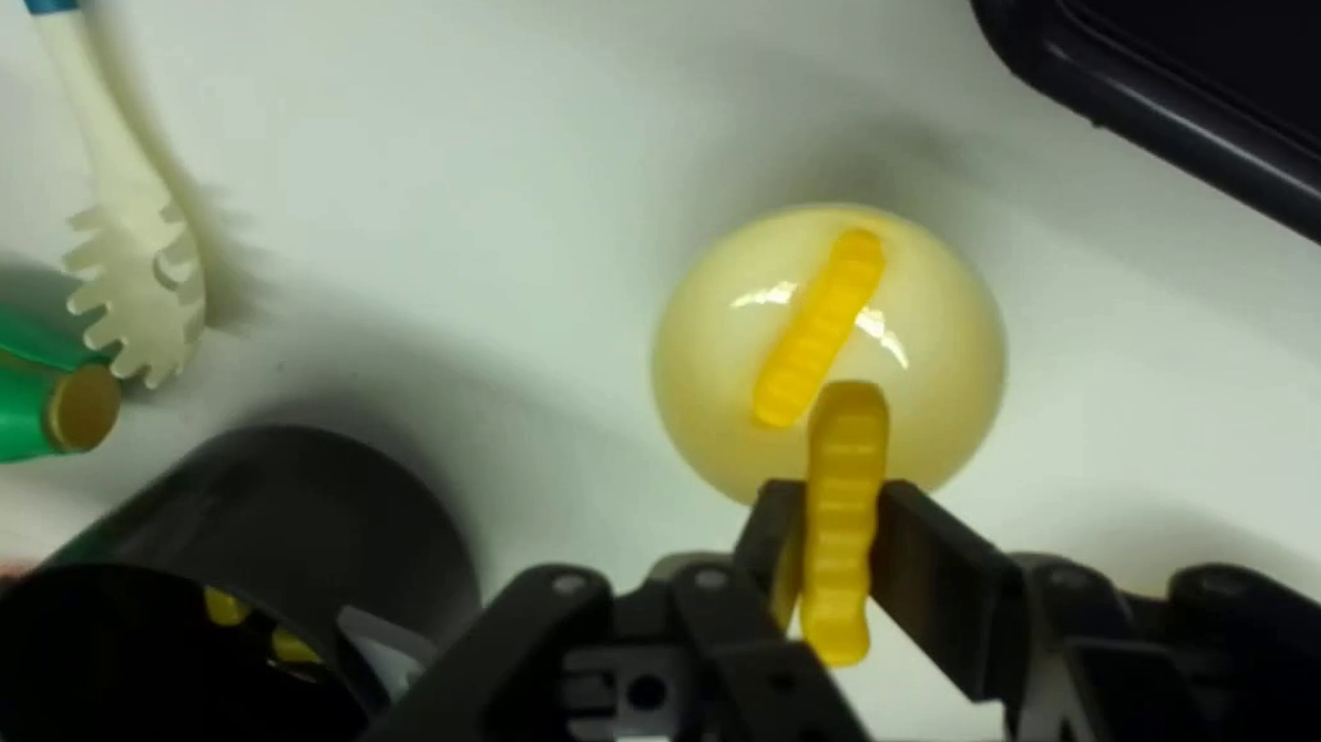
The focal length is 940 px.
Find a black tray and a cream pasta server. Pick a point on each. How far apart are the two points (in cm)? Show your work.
Black tray: at (1266, 132), depth ≈ 18.7 cm
Cream pasta server: at (136, 272), depth ≈ 26.1 cm
Offset in the image plane ≈ 26.7 cm
Depth offset = 26.1 - 18.7 = 7.4 cm
Straight-line distance = sqrt(offset in the image plane^2 + depth offset^2) = sqrt(26.7^2 + 7.4^2) = 27.7 cm
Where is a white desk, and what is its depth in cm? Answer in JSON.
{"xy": [413, 147], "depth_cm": 24.3}
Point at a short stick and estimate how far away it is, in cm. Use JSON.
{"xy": [843, 515], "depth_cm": 15.7}
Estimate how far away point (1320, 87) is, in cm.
20.6
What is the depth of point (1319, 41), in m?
0.20
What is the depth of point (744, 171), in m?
0.23
